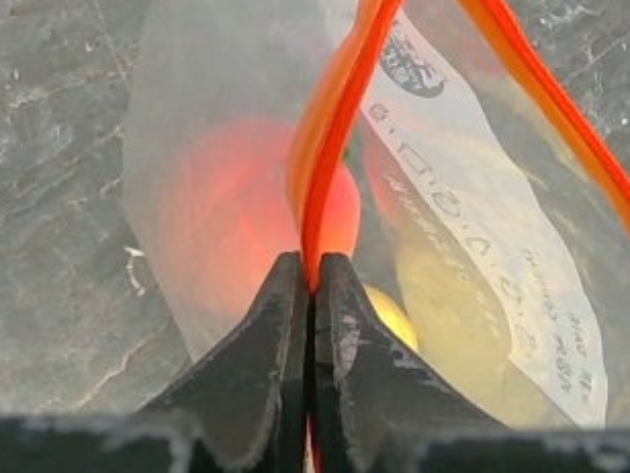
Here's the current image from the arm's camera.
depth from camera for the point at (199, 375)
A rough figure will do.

approximately 0.09 m

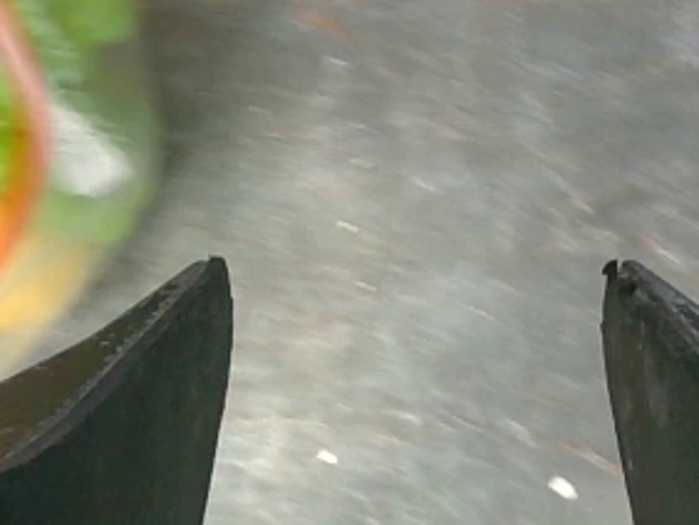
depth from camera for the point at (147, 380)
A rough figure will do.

approximately 0.11 m

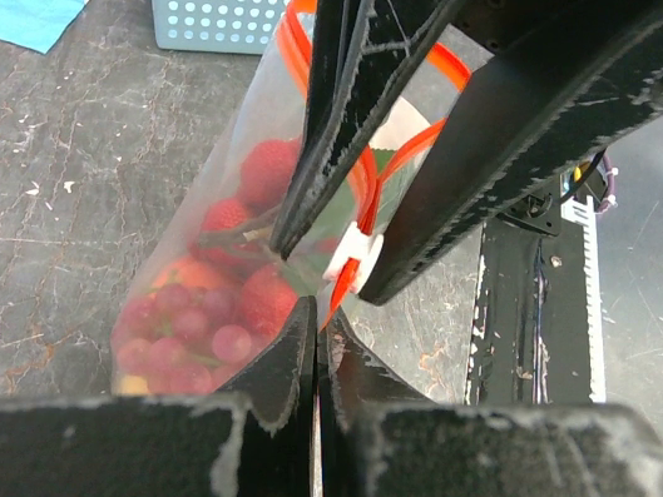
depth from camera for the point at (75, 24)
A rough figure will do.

approximately 0.46 m

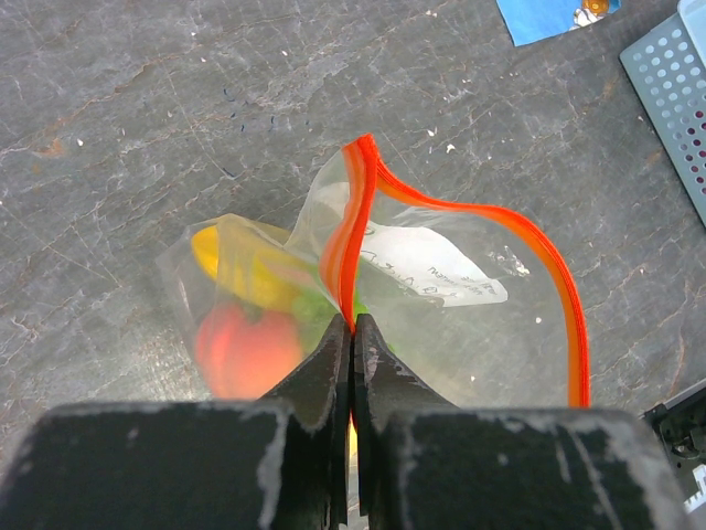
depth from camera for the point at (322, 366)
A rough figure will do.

approximately 0.10 m

